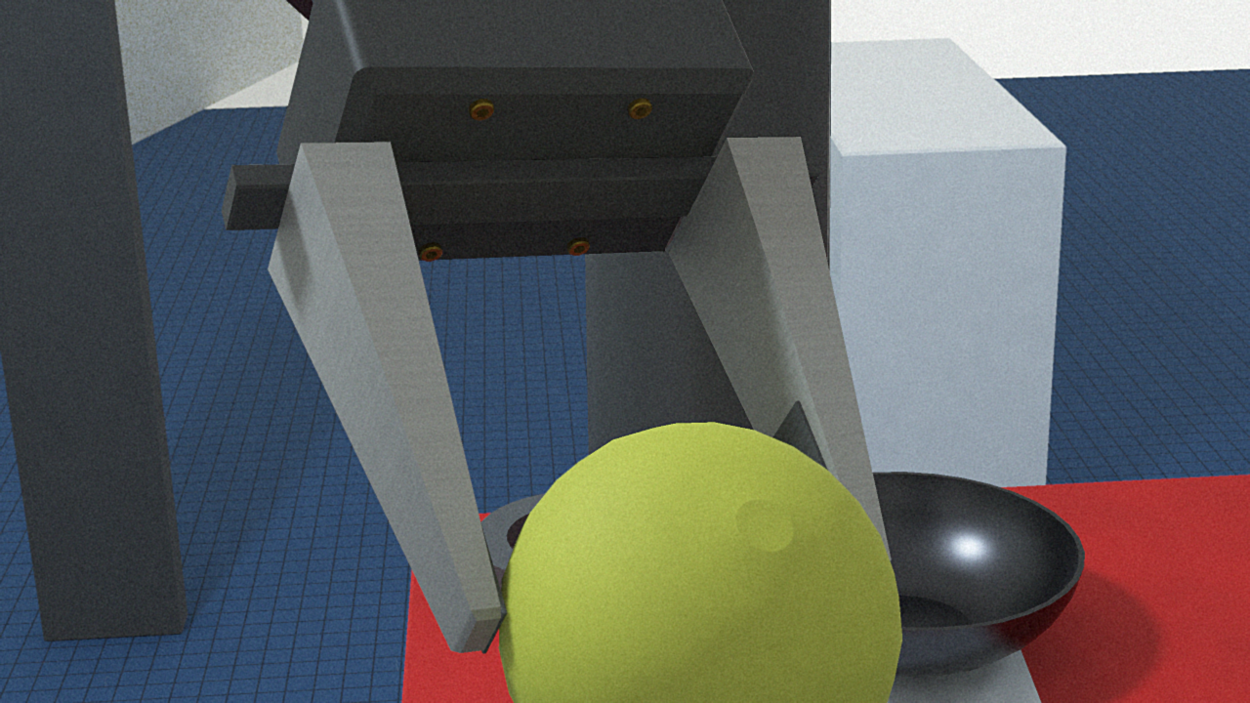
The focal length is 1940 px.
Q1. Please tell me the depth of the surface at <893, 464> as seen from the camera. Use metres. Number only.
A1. 2.77

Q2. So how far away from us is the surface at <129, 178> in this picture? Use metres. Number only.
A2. 2.44

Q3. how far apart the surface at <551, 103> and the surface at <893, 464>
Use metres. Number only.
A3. 2.42

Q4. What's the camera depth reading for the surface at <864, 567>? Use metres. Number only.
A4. 0.32

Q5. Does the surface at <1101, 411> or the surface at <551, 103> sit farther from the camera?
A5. surface at <1101, 411>

